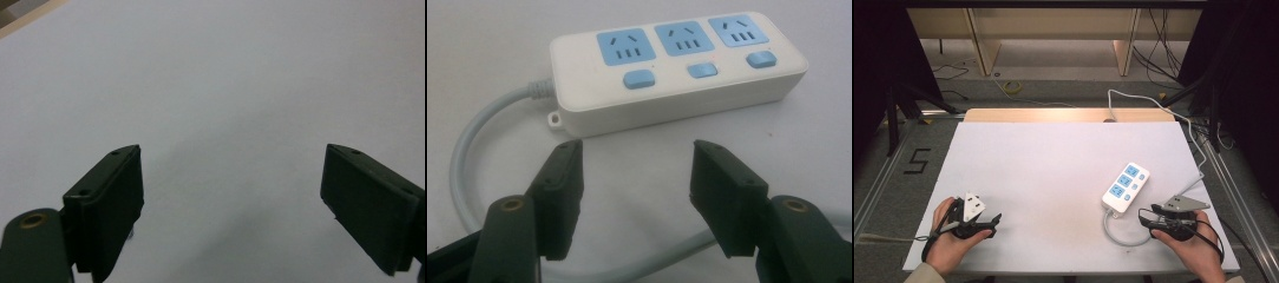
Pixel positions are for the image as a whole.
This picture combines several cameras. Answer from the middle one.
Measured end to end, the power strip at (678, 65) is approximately 16 cm.
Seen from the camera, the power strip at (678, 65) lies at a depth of 16 cm.
